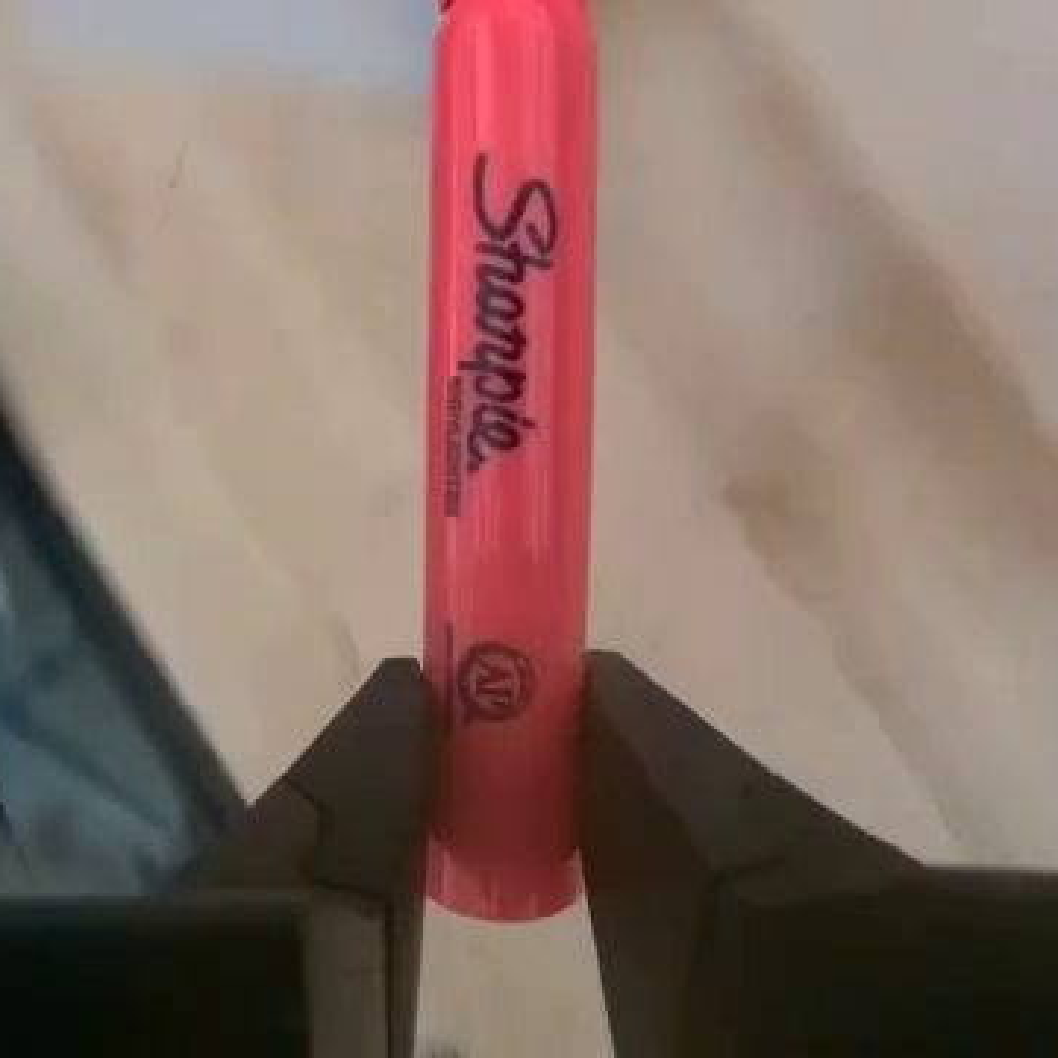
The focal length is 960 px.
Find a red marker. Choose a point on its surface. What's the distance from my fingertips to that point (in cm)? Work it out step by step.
Where the fingertips would meet: pixel (493, 697), depth ≈ 10.9 cm
Red marker: pixel (515, 57), depth ≈ 9.0 cm
Ahead = object depth − fingertip depth = 9.0 − 10.9 = -1.9 cm
Right of the fingertips ≈ 0.0 cm
Down from the fingertips ≈ -6.4 cm
Distance = √(ahead² + right² + down²) = √((-1.9)² + 0.0² + (-6.4)²) = 6.7 cm
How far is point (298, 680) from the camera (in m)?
0.24
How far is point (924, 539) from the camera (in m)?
0.17
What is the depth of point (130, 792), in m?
0.27
